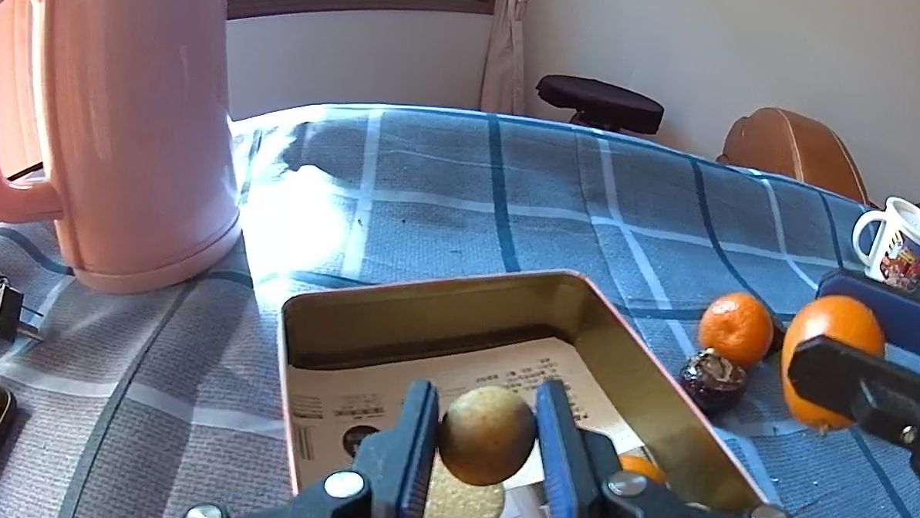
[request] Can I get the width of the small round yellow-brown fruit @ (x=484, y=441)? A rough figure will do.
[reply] Around 2 centimetres, I'd say.
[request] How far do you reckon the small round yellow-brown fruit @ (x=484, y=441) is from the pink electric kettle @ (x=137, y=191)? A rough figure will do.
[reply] Roughly 24 centimetres.
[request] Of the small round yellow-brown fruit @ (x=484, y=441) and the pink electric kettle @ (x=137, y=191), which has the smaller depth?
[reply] Should be the small round yellow-brown fruit.
